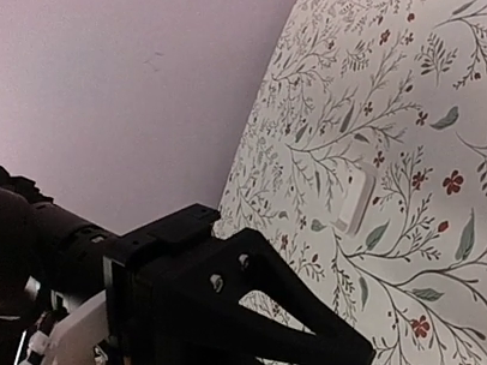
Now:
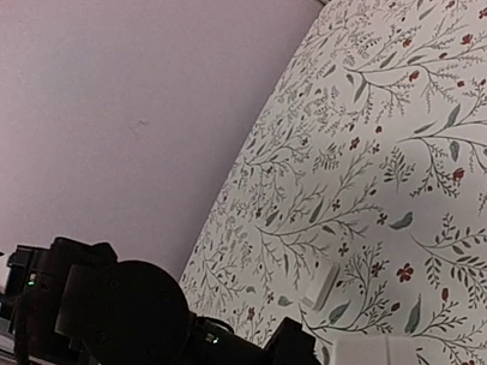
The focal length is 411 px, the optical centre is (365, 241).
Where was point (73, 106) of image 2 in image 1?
[82, 50]
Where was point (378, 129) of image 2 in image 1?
[410, 16]
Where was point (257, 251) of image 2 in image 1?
[288, 171]
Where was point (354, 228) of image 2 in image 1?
[390, 133]
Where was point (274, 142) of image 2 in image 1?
[299, 51]
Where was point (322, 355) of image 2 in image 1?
[359, 287]
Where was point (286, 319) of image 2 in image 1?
moved
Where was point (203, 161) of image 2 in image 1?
[229, 84]
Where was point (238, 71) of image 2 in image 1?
out of view
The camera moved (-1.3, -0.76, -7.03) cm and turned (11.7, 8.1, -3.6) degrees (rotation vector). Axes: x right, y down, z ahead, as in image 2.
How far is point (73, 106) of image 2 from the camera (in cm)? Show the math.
Same point in image 1: (82, 50)
Lens distortion: too large to triangulate
Depth by eye ≈ 61.2 cm
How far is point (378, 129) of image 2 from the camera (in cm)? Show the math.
Same point in image 1: (410, 16)
Lens distortion: too large to triangulate
Depth by eye ≈ 44.6 cm
